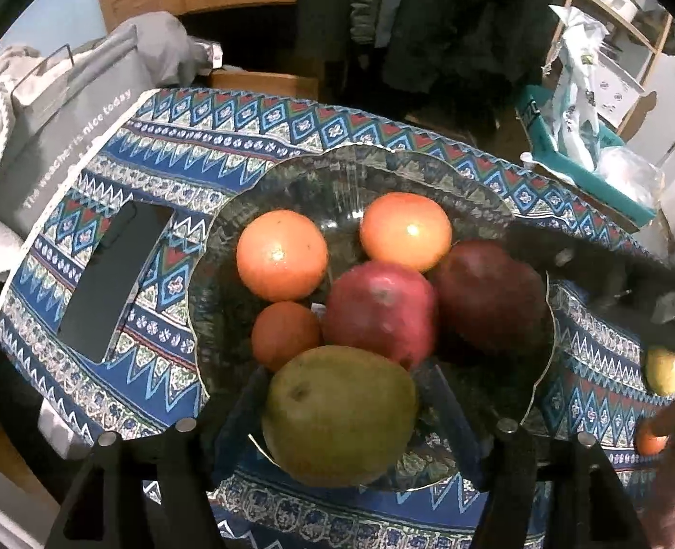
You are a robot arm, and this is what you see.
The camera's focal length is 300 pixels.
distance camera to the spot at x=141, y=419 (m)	0.159
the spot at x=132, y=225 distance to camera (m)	0.233
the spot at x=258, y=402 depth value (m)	0.092
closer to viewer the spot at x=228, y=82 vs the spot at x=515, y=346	spot at x=515, y=346
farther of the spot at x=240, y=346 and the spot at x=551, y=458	spot at x=240, y=346
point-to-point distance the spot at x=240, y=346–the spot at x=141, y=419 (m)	0.097
